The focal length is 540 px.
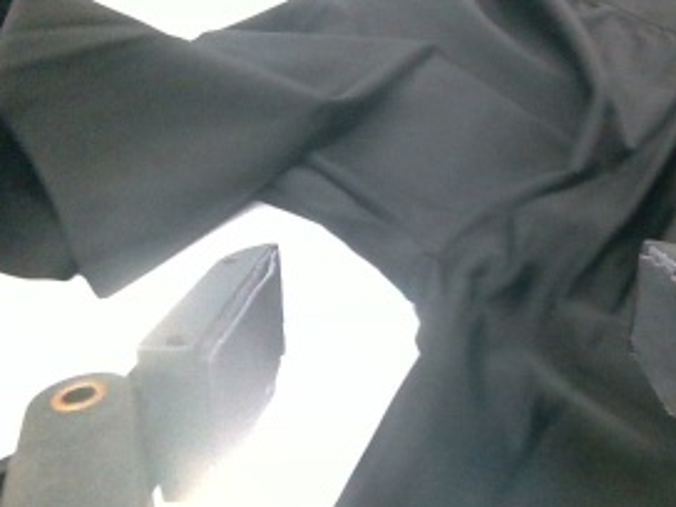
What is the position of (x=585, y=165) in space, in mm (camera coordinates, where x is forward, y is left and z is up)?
(178, -86, 31)

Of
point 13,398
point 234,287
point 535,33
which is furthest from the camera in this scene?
point 535,33

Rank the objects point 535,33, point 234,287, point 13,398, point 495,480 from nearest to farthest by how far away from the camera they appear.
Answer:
point 234,287, point 495,480, point 13,398, point 535,33

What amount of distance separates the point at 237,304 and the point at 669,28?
23.6 centimetres

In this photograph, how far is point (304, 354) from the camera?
16.3 cm

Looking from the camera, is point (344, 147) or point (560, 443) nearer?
point (560, 443)

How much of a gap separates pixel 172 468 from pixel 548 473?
0.098 m

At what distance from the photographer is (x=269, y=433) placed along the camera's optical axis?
15.1 cm

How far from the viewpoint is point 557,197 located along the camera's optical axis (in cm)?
17.5

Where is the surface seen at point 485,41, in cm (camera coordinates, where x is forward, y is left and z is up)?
(23.5, -6.7, 9.6)

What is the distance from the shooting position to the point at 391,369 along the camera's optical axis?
154 mm

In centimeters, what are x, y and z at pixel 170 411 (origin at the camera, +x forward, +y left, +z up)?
(6.8, 2.0, -1.9)

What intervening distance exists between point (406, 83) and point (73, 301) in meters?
0.151

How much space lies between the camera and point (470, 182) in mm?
189

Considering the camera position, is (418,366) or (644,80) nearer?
(418,366)

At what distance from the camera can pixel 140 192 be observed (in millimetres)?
188

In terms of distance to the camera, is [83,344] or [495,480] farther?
[83,344]

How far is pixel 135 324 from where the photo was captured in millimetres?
181

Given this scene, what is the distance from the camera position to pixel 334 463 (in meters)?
0.142

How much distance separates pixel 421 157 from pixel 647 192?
0.080 metres

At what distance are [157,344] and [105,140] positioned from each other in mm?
134

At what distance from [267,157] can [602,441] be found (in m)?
0.141

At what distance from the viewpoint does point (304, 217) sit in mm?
194
